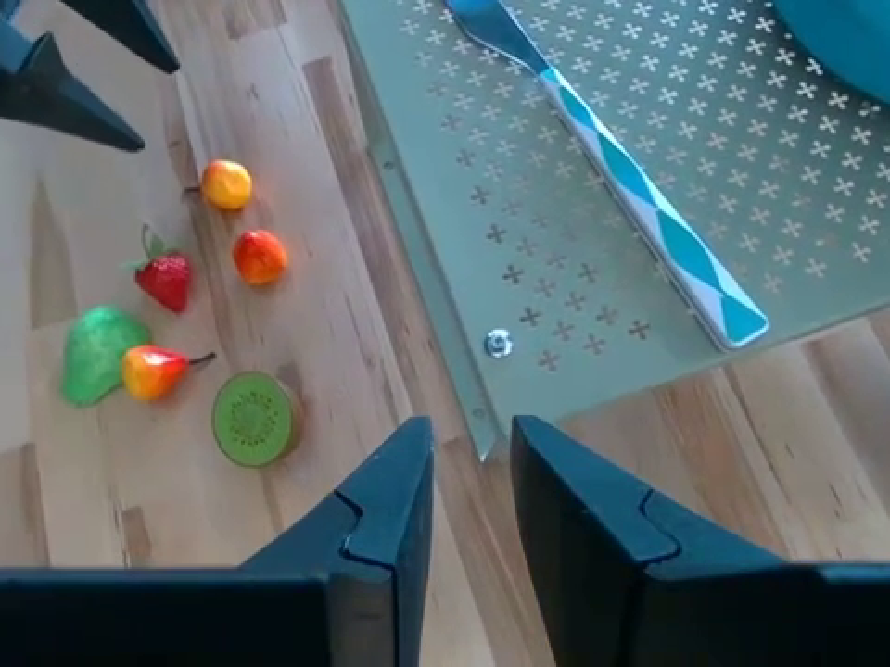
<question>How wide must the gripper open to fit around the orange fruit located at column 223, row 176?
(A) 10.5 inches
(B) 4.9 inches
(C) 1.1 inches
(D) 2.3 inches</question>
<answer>(C)</answer>
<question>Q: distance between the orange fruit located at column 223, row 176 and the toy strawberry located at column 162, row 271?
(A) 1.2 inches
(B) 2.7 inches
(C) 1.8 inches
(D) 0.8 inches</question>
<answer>(B)</answer>
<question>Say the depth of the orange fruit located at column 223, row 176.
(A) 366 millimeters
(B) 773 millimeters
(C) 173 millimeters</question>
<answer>(A)</answer>
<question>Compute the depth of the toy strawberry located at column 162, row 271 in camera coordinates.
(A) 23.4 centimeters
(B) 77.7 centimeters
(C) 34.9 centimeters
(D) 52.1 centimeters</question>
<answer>(C)</answer>
